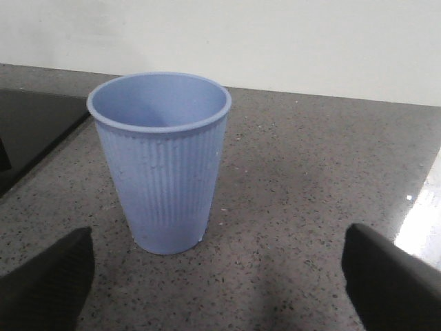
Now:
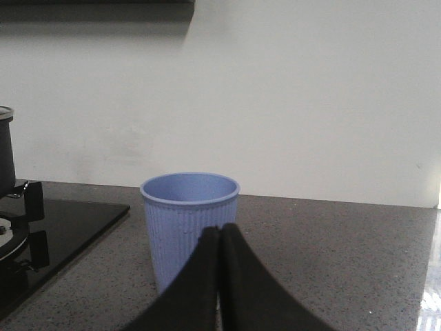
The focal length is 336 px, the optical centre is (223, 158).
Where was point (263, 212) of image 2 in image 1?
[259, 112]
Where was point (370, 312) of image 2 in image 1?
hidden
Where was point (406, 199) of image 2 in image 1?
[425, 97]
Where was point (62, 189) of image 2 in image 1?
[20, 75]
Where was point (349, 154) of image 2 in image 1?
[370, 40]
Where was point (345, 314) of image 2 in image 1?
hidden
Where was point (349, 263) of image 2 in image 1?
[356, 180]
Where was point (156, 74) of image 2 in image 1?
out of view
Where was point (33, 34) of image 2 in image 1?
out of view
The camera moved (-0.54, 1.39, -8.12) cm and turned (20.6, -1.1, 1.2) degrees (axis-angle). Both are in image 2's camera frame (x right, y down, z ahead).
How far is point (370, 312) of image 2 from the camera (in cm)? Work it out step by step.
Same point in image 1: hidden, so can't triangulate
Depth ≈ 29.3 cm
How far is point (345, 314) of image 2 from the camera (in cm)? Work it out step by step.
Same point in image 1: hidden, so can't triangulate
Depth ≈ 29.0 cm
